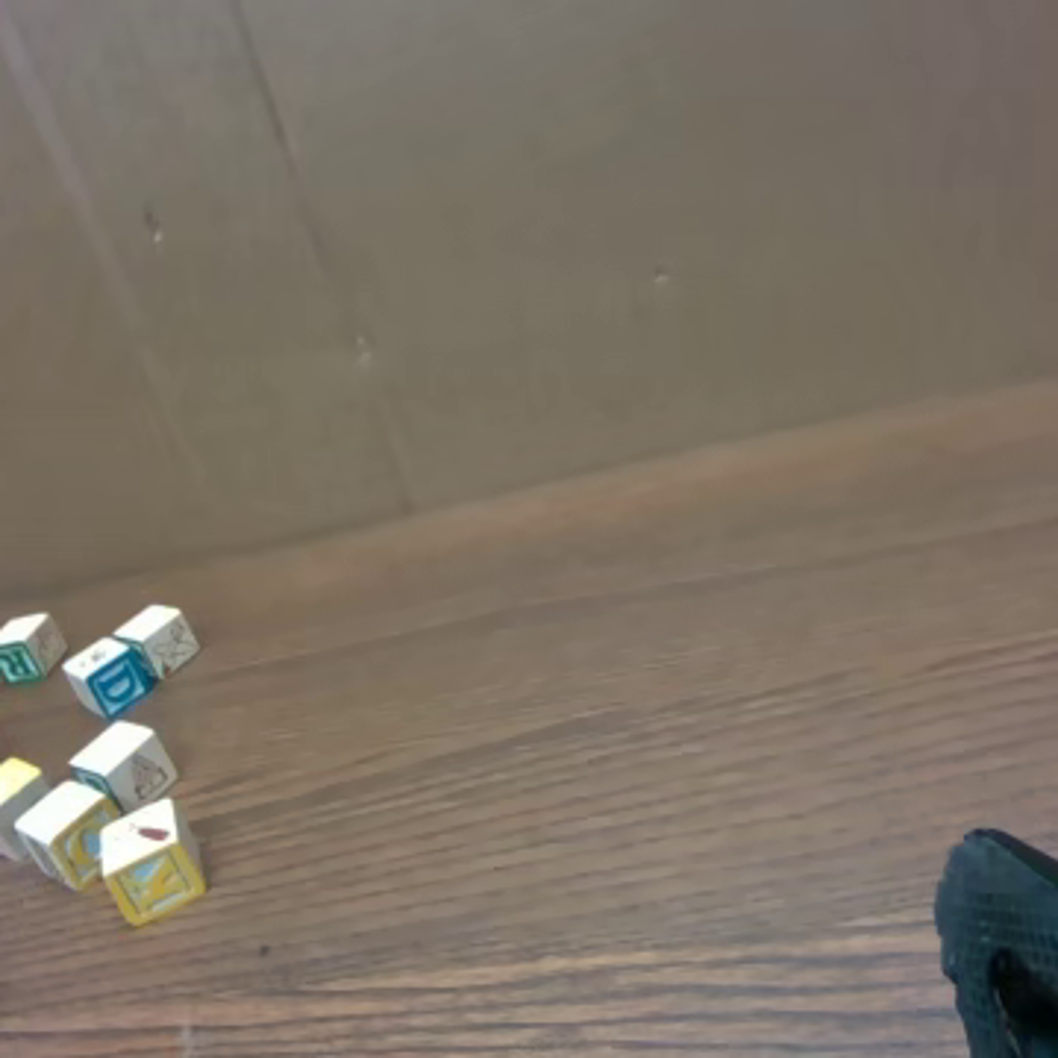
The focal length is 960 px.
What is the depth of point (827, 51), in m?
0.505
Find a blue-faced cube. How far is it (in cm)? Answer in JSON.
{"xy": [113, 680], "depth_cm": 52.2}
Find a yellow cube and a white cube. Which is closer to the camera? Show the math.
Yellow cube: at (151, 850), depth: about 36.5 cm
White cube: at (124, 765), depth: about 42.9 cm
Compare the depths: 36.5 < 42.9
Answer: yellow cube
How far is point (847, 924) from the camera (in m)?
0.285
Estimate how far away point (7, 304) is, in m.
0.633
